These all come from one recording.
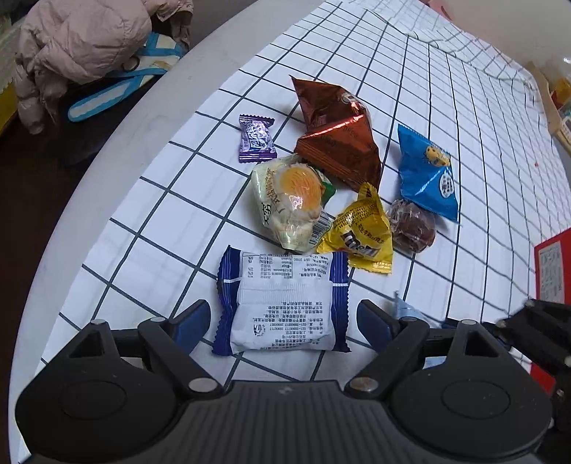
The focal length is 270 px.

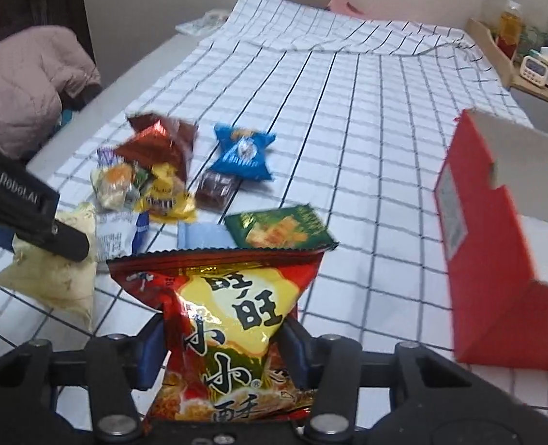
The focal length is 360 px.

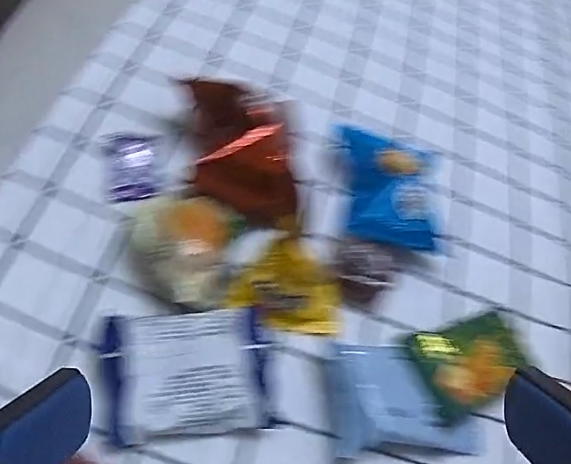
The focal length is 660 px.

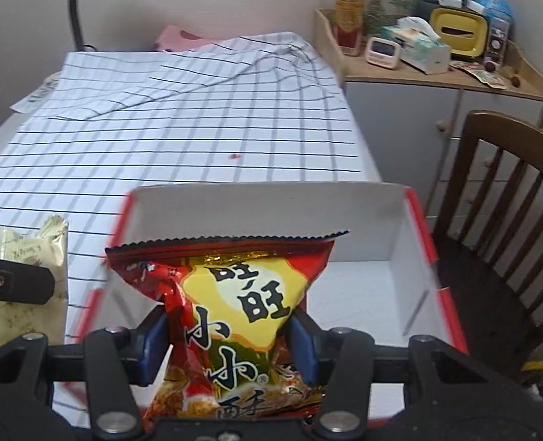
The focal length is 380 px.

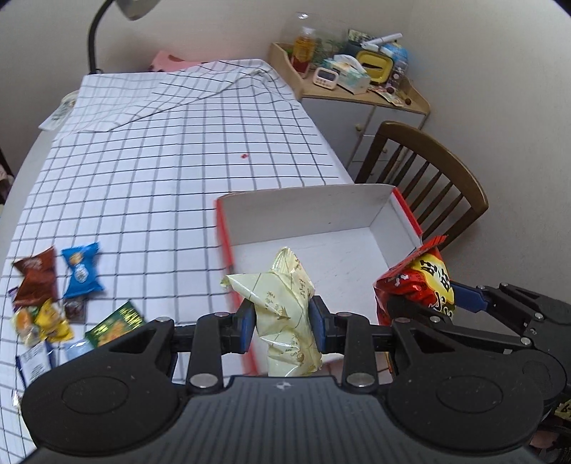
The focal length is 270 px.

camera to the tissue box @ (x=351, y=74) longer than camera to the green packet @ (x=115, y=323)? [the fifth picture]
yes
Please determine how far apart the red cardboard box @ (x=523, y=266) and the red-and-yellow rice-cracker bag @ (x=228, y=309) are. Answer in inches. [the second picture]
approx. 7.1 in
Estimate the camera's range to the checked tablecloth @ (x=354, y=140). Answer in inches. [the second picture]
approx. 17.6 in
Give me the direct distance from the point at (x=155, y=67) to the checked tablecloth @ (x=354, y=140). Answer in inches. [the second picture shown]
approx. 15.5 in
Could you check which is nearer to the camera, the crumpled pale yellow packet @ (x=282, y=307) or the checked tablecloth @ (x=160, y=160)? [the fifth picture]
the crumpled pale yellow packet
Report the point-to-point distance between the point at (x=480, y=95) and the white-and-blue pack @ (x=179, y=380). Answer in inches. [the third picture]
approx. 14.2 in
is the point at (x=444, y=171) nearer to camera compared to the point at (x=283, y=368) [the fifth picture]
no
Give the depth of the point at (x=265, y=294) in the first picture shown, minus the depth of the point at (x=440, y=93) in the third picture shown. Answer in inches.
-13.8 in
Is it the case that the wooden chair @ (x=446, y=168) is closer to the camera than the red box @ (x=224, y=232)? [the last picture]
no
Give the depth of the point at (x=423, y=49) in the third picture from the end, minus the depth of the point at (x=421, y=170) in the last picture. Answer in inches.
-11.3 in
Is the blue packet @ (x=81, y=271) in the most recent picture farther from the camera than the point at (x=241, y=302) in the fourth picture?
yes
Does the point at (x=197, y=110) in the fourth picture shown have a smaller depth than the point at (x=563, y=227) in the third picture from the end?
no
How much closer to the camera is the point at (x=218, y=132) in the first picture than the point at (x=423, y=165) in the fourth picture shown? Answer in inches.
28.2 in
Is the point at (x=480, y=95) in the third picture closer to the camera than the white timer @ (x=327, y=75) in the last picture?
yes
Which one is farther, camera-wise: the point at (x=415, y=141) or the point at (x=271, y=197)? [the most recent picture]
the point at (x=415, y=141)
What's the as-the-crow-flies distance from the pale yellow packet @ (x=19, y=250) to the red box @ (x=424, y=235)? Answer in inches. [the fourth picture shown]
approx. 12.0 in
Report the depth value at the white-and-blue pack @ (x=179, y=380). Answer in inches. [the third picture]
approx. 11.5 in
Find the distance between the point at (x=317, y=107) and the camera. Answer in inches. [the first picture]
approx. 7.8 in
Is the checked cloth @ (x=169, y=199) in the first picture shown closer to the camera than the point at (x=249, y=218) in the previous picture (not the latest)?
yes
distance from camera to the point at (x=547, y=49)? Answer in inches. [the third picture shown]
approx. 24.1 in
